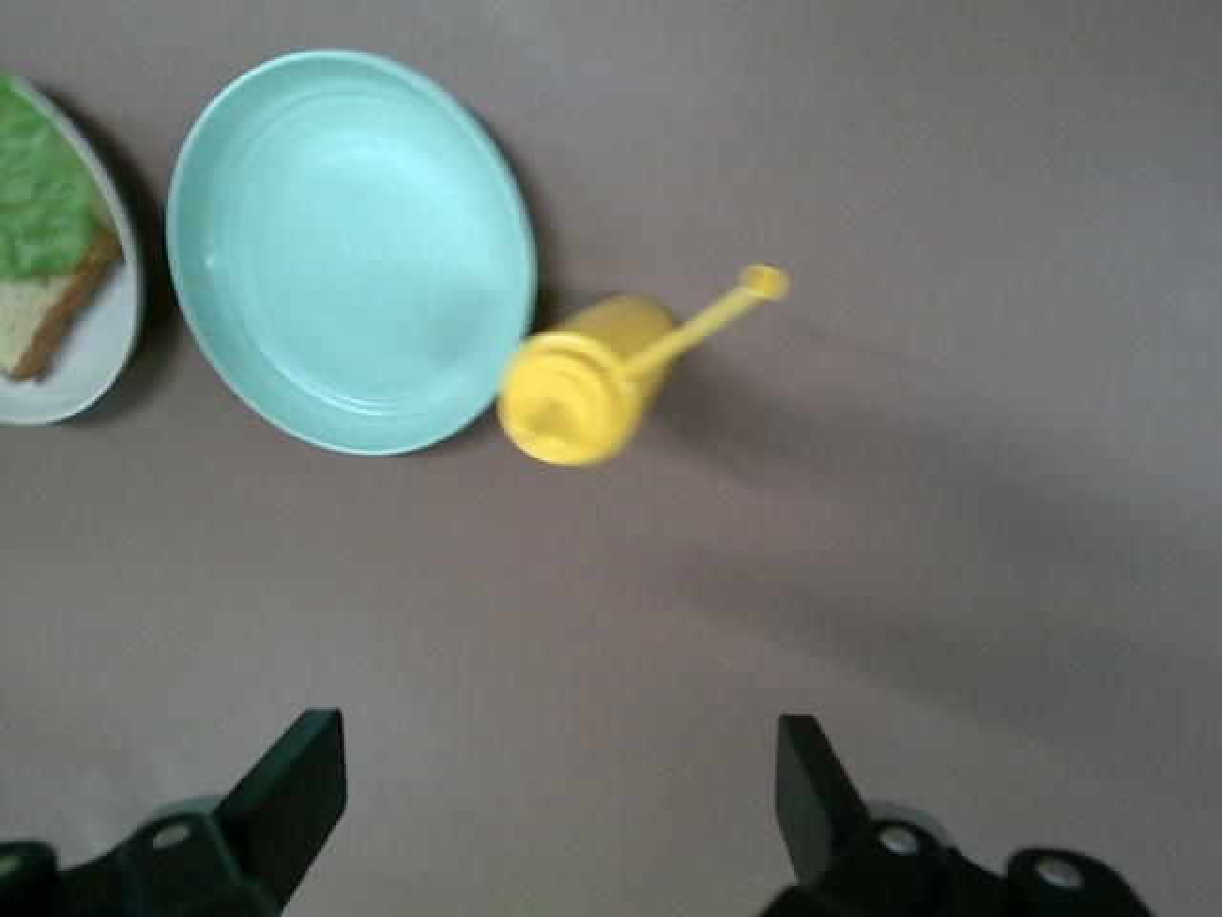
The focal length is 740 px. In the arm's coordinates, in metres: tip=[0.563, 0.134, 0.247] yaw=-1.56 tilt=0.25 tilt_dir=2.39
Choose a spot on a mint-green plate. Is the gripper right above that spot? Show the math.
Mint-green plate: at (350, 239)
Where the gripper would land: (672, 438)
Gap right in the picture ~ -0.172 m
Gap up in the picture ~ 0.104 m
Picture right, in the arm's axes = (cos(yaw), sin(yaw)) = (cos(-1.56), sin(-1.56)) = (0.011, -1.000)
Picture up, in the arm's axes = (-sin(yaw), cos(yaw)) = (1.000, 0.011)
Move = gap right * picture right + gap up * picture up = -0.172 * (0.011, -1.000) + 0.104 * (1.000, 0.011) = (0.102, 0.173) m
Target = tip + move = (0.563, 0.134) + (0.102, 0.173) = (0.665, 0.307) m
Distance to move = sqrt(0.102**2 + 0.173**2) = 0.201 m
Lined up (within 0.02 m)? 0.201 >= 0.02, so no
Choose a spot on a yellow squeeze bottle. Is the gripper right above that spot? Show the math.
Yellow squeeze bottle: at (579, 386)
Where the gripper would land: (672, 438)
Gap right in the picture ~ -0.016 m
Gap up in the picture ~ 0.057 m
Picture right, in the arm's axes = (cos(yaw), sin(yaw)) = (cos(-1.56), sin(-1.56)) = (0.011, -1.000)
Picture up, in the arm's axes = (-sin(yaw), cos(yaw)) = (1.000, 0.011)
Move = gap right * picture right + gap up * picture up = -0.016 * (0.011, -1.000) + 0.057 * (1.000, 0.011) = (0.057, 0.017) m
Target = tip + move = (0.563, 0.134) + (0.057, 0.017) = (0.620, 0.151) m
Distance to move = sqrt(0.057**2 + 0.017**2) = 0.059 m
Lined up (within 0.02 m)? 0.059 >= 0.02, so no
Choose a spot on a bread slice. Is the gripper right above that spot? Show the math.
Bread slice: at (41, 306)
Where the gripper would land: (672, 438)
Gap right in the picture ~ -0.362 m
Gap up in the picture ~ 0.069 m
Picture right, in the arm's axes = (cos(yaw), sin(yaw)) = (cos(-1.56), sin(-1.56)) = (0.011, -1.000)
Picture up, in the arm's axes = (-sin(yaw), cos(yaw)) = (1.000, 0.011)
Move = gap right * picture right + gap up * picture up = -0.362 * (0.011, -1.000) + 0.069 * (1.000, 0.011) = (0.065, 0.363) m
Target = tip + move = (0.563, 0.134) + (0.065, 0.363) = (0.628, 0.497) m
Distance to move = sqrt(0.065**2 + 0.363**2) = 0.369 m
Lined up (within 0.02 m)? 0.369 >= 0.02, so no
